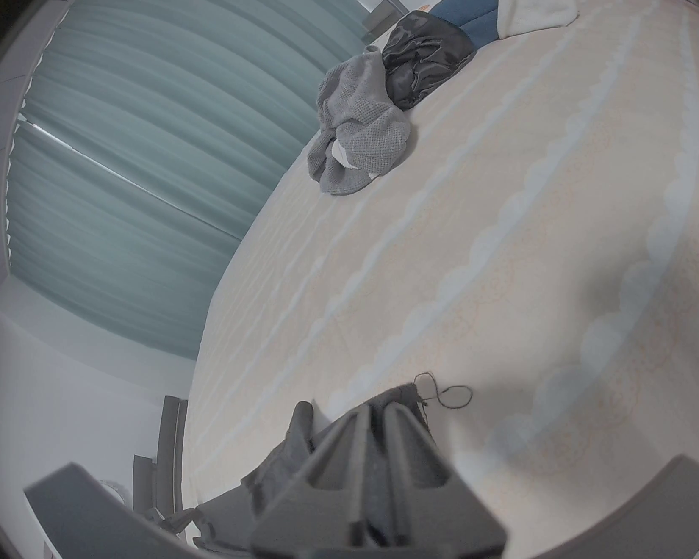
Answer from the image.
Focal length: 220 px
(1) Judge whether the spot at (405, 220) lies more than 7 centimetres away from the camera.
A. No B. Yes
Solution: B
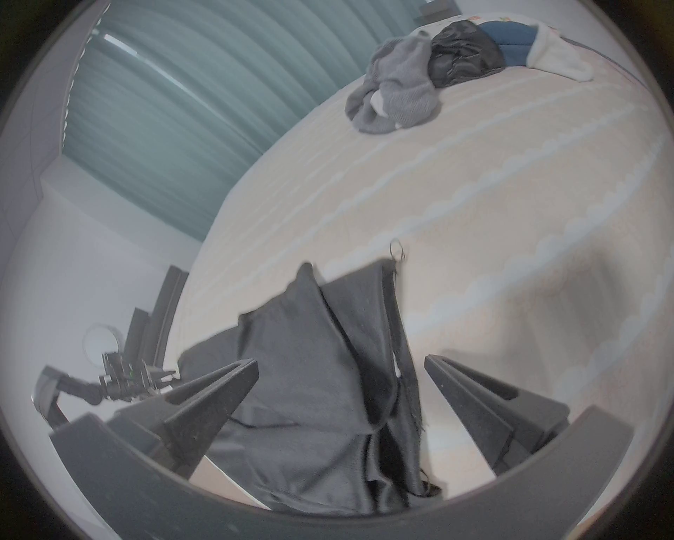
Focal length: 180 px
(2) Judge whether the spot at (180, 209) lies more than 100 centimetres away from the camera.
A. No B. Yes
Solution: B
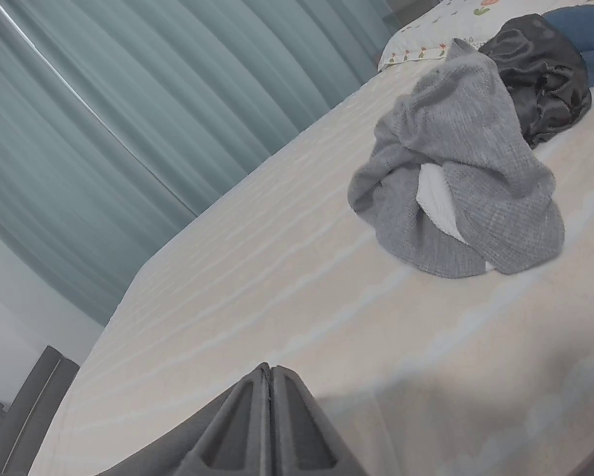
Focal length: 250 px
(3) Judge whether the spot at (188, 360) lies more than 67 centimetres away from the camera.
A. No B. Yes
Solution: A
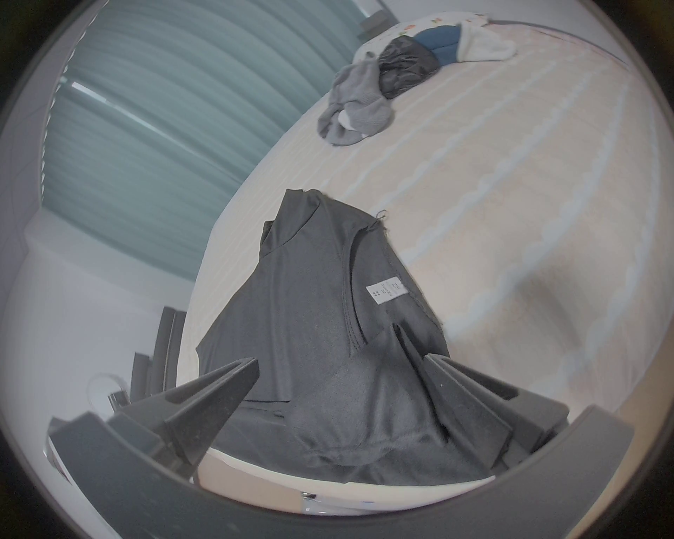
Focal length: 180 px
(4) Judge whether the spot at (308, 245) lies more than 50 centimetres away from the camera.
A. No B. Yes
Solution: A
